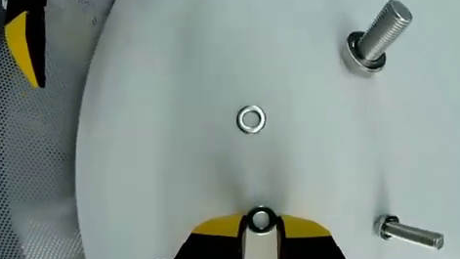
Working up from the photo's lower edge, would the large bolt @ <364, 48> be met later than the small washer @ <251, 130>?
yes
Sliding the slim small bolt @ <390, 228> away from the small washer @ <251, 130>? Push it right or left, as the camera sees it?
right
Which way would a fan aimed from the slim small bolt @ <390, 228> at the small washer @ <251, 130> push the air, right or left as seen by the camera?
left
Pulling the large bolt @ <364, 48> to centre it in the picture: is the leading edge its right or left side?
left
